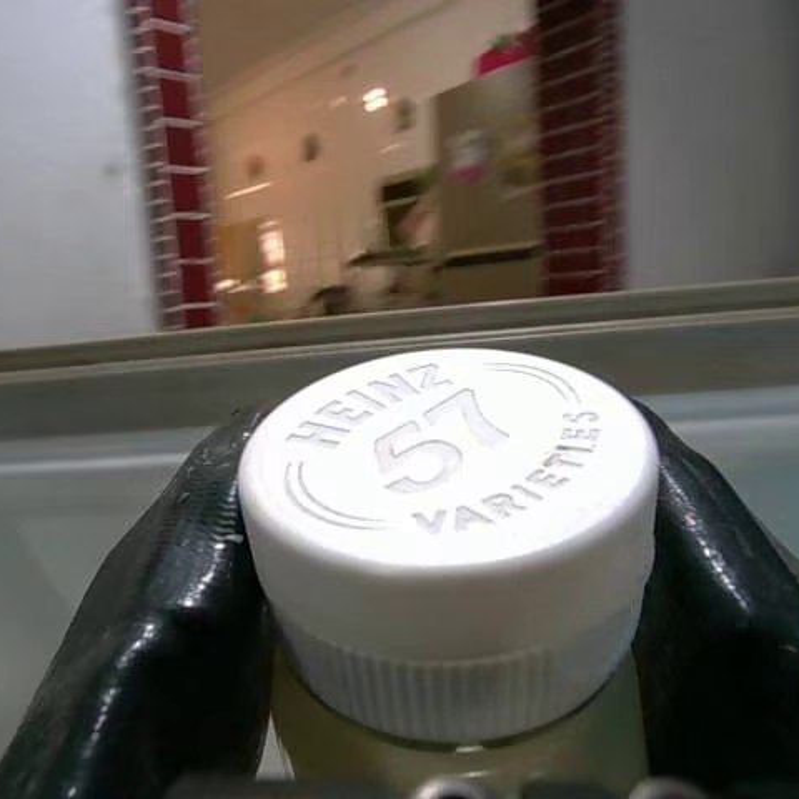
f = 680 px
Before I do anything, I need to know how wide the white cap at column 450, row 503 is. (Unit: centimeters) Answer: 4 cm
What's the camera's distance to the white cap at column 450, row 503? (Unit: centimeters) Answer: 6 cm
